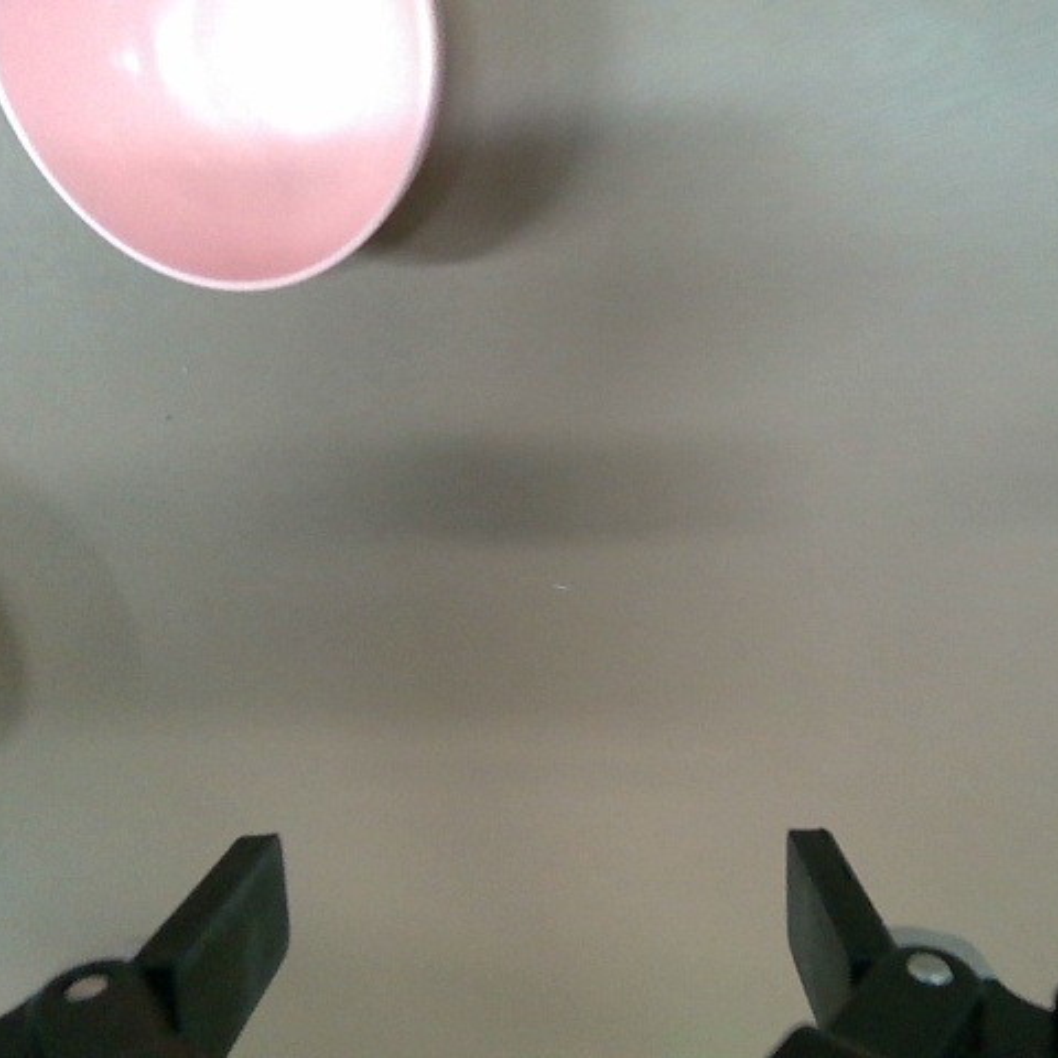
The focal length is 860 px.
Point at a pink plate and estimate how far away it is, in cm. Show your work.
Location: (234, 142)
Edge pixels: (25, 145), (424, 145)
Apparent span = 424 - 25 = 399 px
True span ≈ 12.5 cm
Distance = focal length * true span / apparent span = 860 * 12.5 / 399 = 26.9 cm
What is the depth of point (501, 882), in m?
0.438
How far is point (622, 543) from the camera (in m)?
0.344
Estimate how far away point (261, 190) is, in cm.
29.2
